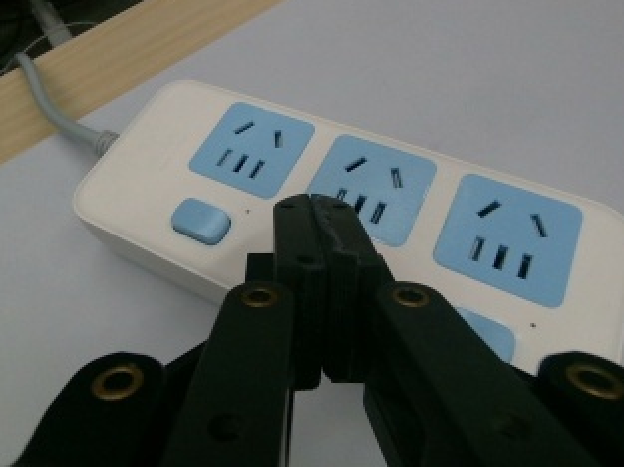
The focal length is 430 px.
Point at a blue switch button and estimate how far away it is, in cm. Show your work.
Location: (200, 222)
Edges: (192, 239), (208, 204)
Size in pixels = sqrt((208 - 192)^2 + (239 - 204)^2) = 38 px
Physical size ≈ 1.2 cm
Distance from the camera = focal length * physical size / size in pixels = 430 * 1.2 / 38 = 13.6 cm
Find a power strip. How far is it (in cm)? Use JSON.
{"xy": [156, 202], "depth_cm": 14.2}
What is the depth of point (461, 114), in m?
0.18
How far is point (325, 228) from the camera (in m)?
0.09
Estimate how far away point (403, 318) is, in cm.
6.9
